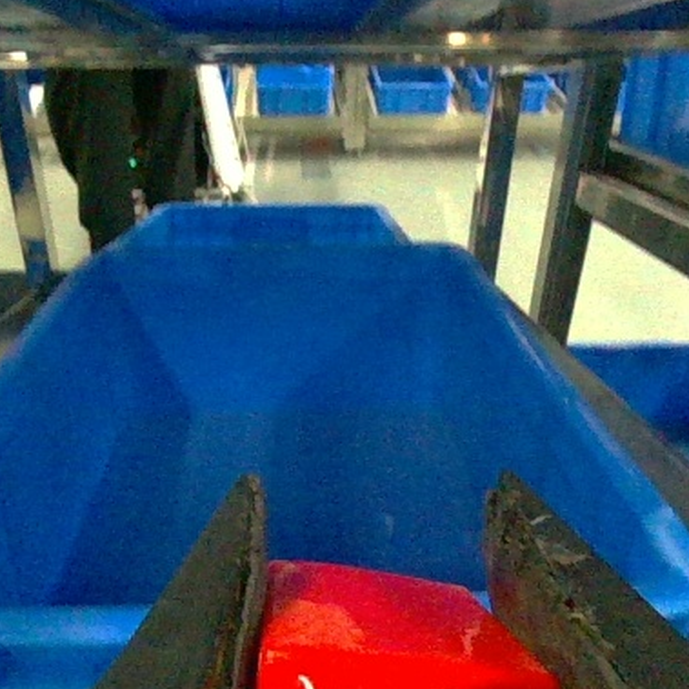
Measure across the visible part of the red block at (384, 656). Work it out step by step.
Real size ~ 3.0 cm
Endpoints: (260, 656), (533, 656)
Size in pixels = 533 - 260 = 273 px
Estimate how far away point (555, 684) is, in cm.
7.5
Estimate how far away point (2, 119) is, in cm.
98.2
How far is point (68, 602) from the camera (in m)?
0.47
